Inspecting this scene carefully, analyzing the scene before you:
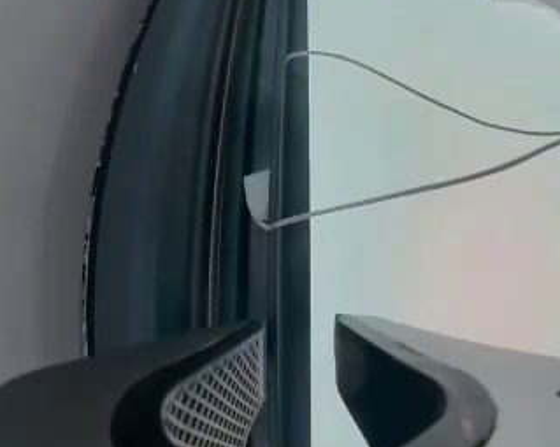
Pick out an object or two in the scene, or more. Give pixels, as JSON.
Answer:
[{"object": "bar", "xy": [283, 88]}]

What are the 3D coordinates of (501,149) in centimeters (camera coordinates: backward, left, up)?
(-24.3, -26.0, 8.1)

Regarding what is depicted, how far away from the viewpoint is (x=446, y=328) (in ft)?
0.73

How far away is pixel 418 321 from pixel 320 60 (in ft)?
0.95

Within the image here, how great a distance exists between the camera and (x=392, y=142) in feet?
0.81

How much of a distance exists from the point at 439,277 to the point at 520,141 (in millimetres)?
213

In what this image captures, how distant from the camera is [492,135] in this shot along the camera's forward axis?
9.65 inches

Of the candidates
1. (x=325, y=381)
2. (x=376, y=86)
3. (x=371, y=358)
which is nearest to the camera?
(x=371, y=358)

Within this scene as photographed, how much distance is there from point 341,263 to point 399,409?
16.7cm

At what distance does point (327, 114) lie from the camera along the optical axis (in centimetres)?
25.0

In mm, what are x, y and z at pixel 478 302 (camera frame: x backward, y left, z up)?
(-225, -197, -86)

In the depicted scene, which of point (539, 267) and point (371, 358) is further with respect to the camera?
point (539, 267)

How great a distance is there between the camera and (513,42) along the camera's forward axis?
0.26 meters

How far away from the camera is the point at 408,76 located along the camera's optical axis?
25.4 cm

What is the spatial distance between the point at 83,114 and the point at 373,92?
0.894 ft

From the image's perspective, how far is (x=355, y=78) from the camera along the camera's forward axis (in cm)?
25.4

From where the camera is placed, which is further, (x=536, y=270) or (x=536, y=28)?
(x=536, y=28)

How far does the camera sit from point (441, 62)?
256mm
